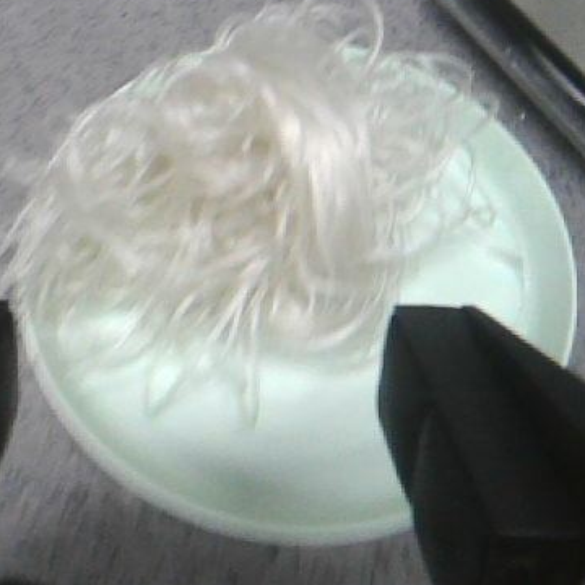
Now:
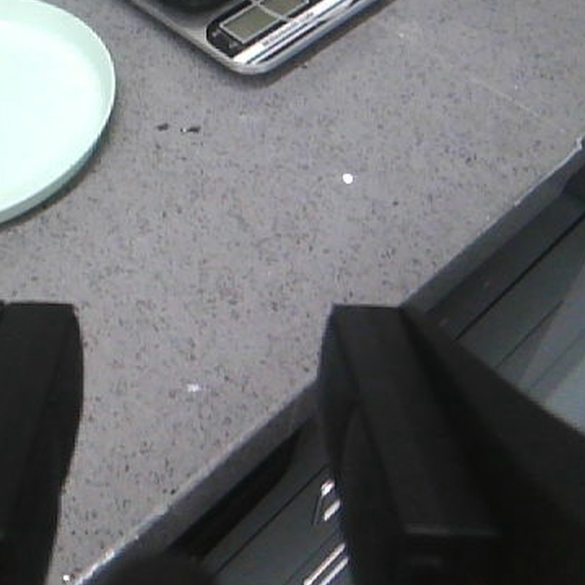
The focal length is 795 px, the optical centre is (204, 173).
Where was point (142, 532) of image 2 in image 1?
out of view
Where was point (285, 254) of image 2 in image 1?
out of view
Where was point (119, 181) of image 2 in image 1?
hidden
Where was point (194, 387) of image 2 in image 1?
out of view
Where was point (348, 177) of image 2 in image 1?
out of view
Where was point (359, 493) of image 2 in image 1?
on the gripper
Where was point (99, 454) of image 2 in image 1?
out of view
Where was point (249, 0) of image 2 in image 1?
out of view
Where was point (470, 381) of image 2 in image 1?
on the gripper
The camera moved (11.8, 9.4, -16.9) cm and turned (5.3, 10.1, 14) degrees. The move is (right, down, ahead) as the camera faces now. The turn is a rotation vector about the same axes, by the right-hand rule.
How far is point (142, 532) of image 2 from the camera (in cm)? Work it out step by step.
Match in image 1: out of view, so can't triangulate
Depth ≈ 29.9 cm
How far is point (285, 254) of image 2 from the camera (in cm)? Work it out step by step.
Match in image 1: out of view, so can't triangulate
Depth ≈ 37.9 cm
